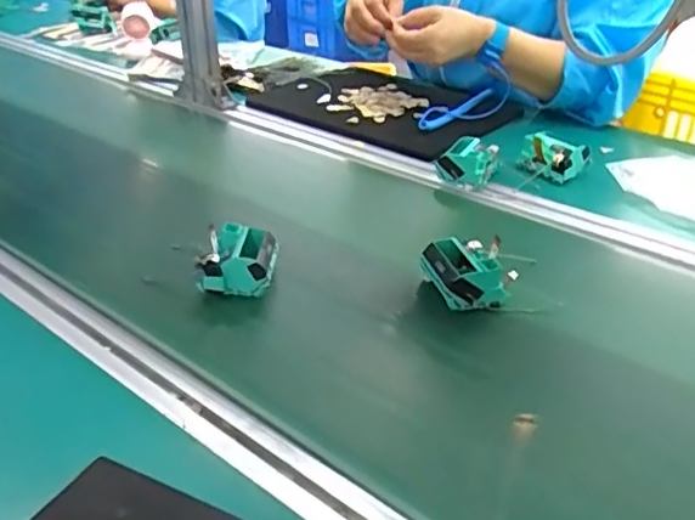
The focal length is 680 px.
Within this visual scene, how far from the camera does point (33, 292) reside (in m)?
0.59

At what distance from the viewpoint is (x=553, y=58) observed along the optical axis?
0.94 metres

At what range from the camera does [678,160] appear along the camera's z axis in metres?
0.84

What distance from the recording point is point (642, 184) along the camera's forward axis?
2.618 feet

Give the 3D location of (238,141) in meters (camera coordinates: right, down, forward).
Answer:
(-0.164, -0.179, 1.025)

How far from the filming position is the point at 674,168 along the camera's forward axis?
0.83 metres

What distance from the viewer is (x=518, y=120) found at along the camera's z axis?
38.56 inches

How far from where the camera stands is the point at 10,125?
1.02 metres

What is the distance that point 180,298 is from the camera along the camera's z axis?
0.60m

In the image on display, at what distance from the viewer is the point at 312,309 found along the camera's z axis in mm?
558

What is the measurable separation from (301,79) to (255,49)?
0.26 m

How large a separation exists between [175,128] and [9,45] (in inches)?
24.49

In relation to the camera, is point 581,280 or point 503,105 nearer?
point 581,280

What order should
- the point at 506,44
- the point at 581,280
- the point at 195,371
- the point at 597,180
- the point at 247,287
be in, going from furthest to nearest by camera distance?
the point at 506,44, the point at 597,180, the point at 581,280, the point at 247,287, the point at 195,371

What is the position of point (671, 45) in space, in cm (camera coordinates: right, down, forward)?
(47.8, -31.7, 100.4)

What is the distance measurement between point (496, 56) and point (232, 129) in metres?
0.40

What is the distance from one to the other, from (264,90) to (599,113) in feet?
1.68

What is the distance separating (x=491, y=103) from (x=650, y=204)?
296mm

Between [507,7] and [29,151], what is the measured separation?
0.74 m

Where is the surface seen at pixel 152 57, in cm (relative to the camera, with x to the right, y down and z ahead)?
(-35.2, -36.5, 122.8)

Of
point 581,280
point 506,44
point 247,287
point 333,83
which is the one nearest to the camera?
point 247,287

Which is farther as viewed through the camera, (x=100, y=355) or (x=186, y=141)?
(x=186, y=141)

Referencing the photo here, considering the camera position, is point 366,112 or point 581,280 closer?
point 581,280
